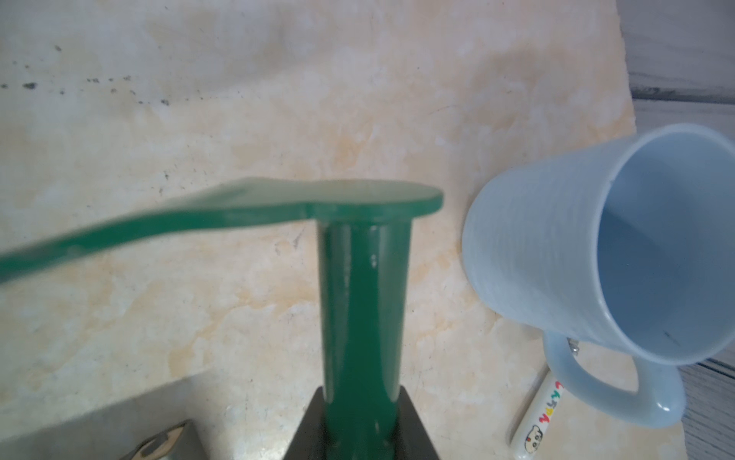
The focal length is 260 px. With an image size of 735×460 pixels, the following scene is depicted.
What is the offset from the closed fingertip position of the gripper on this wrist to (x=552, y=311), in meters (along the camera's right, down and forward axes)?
(0.087, -0.022, 0.024)

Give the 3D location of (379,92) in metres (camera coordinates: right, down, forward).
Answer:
(0.011, -0.094, 0.170)

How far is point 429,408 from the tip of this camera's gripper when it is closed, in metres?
0.112

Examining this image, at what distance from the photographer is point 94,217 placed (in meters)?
0.150

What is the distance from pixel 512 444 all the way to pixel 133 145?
311 mm

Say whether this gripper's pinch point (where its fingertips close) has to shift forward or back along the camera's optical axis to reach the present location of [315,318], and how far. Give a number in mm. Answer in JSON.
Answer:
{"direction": "forward", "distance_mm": 73}

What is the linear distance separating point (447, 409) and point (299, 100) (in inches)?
8.65

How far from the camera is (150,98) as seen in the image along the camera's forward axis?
15.3cm

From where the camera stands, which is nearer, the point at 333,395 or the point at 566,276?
the point at 333,395

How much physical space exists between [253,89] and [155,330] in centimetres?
15.0

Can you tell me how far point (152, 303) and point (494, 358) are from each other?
0.749 feet

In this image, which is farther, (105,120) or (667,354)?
(105,120)

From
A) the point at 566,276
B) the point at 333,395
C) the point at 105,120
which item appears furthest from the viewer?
the point at 105,120

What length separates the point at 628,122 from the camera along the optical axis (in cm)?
19.5

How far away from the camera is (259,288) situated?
0.164 m

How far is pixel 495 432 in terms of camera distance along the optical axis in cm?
18.8

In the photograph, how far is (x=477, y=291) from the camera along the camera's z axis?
0.175 metres

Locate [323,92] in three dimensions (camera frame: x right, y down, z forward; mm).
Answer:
(-25, -91, 166)

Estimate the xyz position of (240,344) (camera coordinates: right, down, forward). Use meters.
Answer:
(-0.077, 0.059, 0.163)

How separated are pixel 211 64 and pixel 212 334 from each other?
15.5cm

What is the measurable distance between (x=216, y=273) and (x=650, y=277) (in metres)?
0.248

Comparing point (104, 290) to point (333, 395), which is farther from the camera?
point (104, 290)

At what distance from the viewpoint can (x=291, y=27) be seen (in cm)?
16.2

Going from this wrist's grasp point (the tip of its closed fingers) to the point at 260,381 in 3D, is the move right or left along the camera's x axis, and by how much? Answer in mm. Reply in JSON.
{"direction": "left", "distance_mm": 66}

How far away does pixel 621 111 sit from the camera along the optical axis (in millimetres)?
194

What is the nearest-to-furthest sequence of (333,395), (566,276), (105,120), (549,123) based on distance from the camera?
(333,395) → (566,276) → (105,120) → (549,123)

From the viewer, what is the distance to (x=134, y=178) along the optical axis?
153 mm
